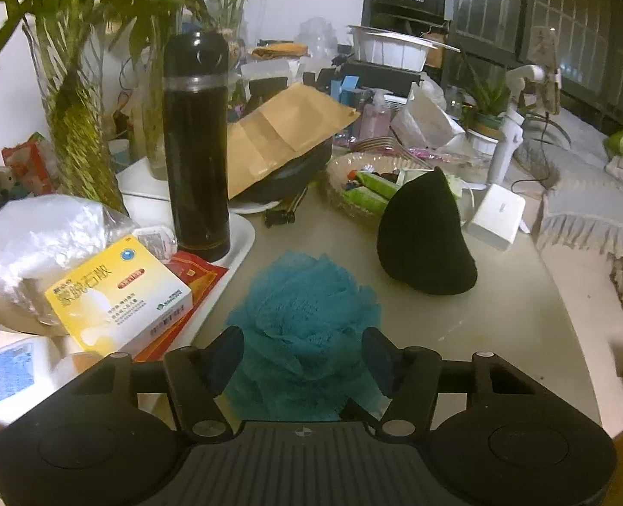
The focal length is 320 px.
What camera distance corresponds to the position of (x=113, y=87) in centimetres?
77.0

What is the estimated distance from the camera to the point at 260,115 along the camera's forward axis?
16.27 inches

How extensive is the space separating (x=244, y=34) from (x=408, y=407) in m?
1.541

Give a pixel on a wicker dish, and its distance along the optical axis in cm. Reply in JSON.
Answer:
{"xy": [349, 180], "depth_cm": 49.4}

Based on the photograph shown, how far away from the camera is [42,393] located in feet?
0.488

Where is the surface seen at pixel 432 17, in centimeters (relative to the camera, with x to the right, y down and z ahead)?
(50.4, -96.6, 97.6)

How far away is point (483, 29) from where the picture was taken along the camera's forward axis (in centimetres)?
153.6

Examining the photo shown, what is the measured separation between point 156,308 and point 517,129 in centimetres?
62.4

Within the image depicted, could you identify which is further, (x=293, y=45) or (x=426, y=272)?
(x=293, y=45)

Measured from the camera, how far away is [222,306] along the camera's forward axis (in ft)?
0.984

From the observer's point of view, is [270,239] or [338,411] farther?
[270,239]

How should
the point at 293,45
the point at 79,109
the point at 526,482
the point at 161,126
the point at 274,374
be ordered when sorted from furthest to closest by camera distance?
the point at 293,45 → the point at 161,126 → the point at 79,109 → the point at 274,374 → the point at 526,482

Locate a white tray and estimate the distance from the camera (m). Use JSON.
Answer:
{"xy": [241, 236], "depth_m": 0.375}

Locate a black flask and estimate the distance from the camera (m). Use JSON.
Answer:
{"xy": [196, 146], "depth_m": 0.272}

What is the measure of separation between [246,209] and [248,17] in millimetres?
1263

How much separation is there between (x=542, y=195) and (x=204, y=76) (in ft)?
4.785

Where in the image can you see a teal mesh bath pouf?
[306,313]

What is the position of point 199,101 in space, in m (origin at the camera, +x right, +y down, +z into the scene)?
(-0.097, -0.134, 0.247)

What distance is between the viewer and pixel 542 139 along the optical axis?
1.398m

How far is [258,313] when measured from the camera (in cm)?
19.6

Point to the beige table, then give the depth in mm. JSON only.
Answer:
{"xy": [500, 339], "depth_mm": 297}

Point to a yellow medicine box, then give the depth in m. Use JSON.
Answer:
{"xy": [121, 296], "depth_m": 0.238}

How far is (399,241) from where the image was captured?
1.167 ft
